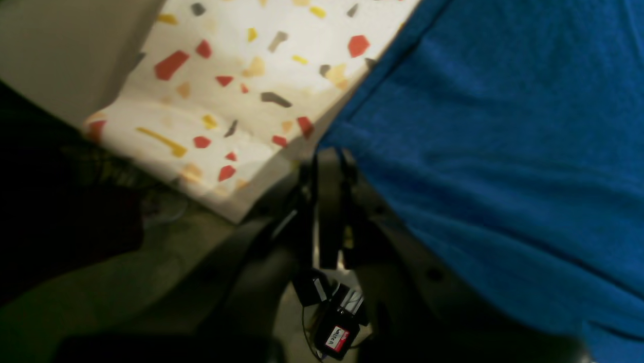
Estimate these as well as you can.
For pixel (227, 12) versus pixel (498, 289), closer to the camera is pixel (227, 12).
The z-distance from the camera to pixel (369, 163) is 0.179 metres.
The distance of pixel (441, 207) from pixel (498, 289) is about 0.075 metres.
By my estimate, pixel (509, 12) is 0.173 metres from the camera.
